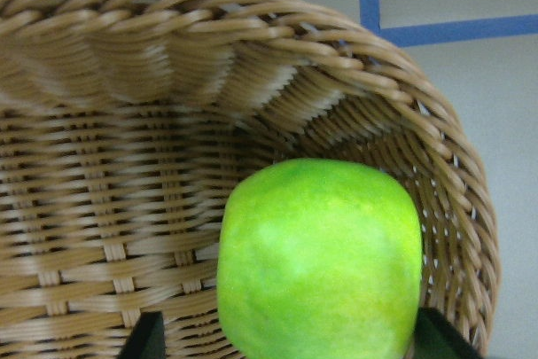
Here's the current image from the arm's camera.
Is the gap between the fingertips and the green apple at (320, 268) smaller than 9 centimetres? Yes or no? Yes
